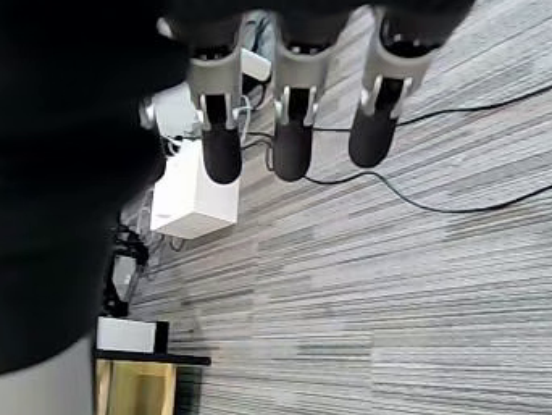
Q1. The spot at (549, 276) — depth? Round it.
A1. Approx. 0.70 m

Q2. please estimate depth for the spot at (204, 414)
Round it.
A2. Approx. 1.21 m

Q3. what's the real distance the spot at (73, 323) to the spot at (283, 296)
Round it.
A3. Approx. 1.04 m

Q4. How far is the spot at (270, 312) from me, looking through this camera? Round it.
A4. Approx. 1.11 m

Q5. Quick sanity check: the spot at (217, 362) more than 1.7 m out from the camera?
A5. No

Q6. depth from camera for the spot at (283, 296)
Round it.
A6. Approx. 1.09 m

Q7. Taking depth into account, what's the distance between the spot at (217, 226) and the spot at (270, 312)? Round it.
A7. Approx. 0.33 m

